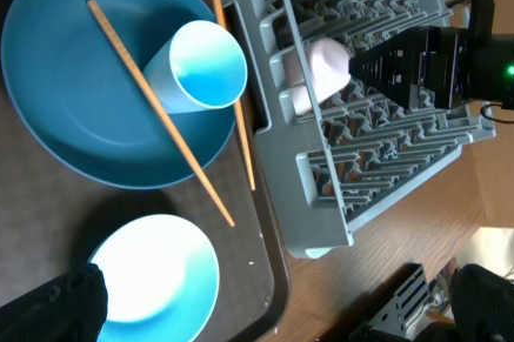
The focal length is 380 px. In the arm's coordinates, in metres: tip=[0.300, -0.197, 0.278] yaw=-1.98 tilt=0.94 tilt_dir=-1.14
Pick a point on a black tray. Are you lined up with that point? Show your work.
Black tray: at (7, 219)
Where the gripper would land if it went straight down: (35, 239)
Offset right in the picture ≈ -0.021 m
Offset up in the picture ≈ 0.016 m
Picture right, in the arm's axes = (cos(yaw), sin(yaw)) = (cos(-1.98), sin(-1.98)) = (-0.398, -0.917)
Picture up, in the arm's axes = (-sin(yaw), cos(yaw)) = (0.917, -0.398)
Move = offset right × picture right + offset up × picture up = -0.021 × (-0.398, -0.917) + 0.016 × (0.917, -0.398) = (0.023, 0.013) m
Target = tip + move = (0.300, -0.197) + (0.023, 0.013) = (0.323, -0.184) m
Distance to move = √(0.023² + 0.013²) = 0.026 m
Lined up (within 0.02 m)? 0.026 ≥ 0.02, so no
